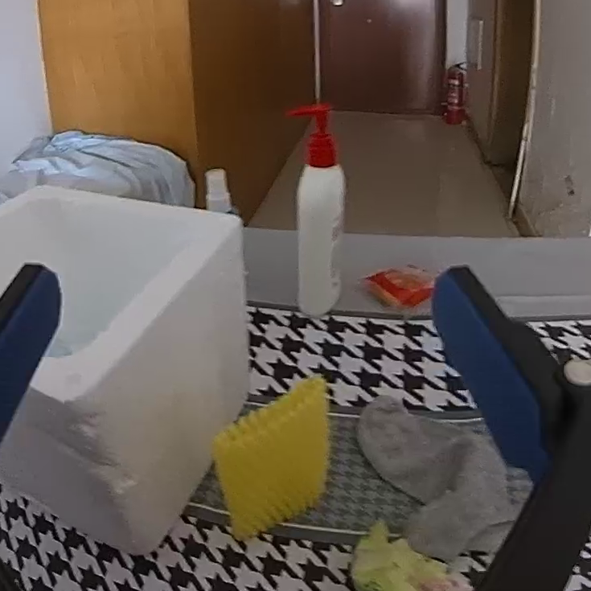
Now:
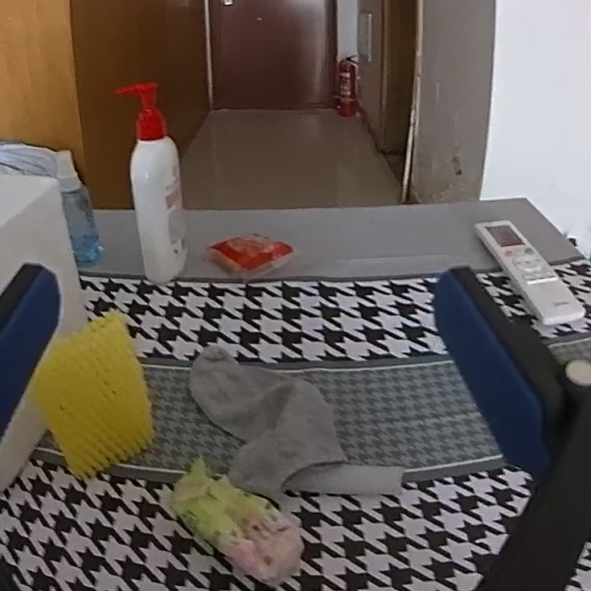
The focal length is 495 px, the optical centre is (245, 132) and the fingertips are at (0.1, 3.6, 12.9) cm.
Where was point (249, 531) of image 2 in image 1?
out of view
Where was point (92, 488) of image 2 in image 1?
[253, 549]
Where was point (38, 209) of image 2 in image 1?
[222, 254]
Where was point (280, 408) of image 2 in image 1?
[457, 466]
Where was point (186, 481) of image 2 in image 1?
[367, 547]
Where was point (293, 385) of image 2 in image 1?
[469, 440]
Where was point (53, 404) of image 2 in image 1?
[235, 472]
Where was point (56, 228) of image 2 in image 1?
[235, 272]
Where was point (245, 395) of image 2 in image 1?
[417, 449]
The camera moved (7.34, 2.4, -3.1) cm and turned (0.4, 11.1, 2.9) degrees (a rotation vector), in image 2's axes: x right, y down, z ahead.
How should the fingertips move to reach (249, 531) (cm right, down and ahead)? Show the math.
In image 1: out of view, so can't triangulate
Estimated depth ≈ 19.7 cm
Right of the camera ≈ 0.2 cm
Down from the camera ≈ 21.0 cm
Offset = (right, down, depth) − fingertips = (0.2, 21.0, 19.7) − (0.1, 3.6, 12.9) = (0.1, 17.4, 6.8) cm
Is that point where the fingertips would close? no
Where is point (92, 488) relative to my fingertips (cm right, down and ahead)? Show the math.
In image 1: (253, 549)
Lens distortion: too large to triangulate
Estimated depth ≈ 24.4 cm
Right of the camera ≈ -9.7 cm
Down from the camera ≈ 22.8 cm
Offset = (right, down, depth) − fingertips = (-9.7, 22.8, 24.4) − (0.1, 3.6, 12.9) = (-9.8, 19.2, 11.5) cm
Is that point where the fingertips would close? no
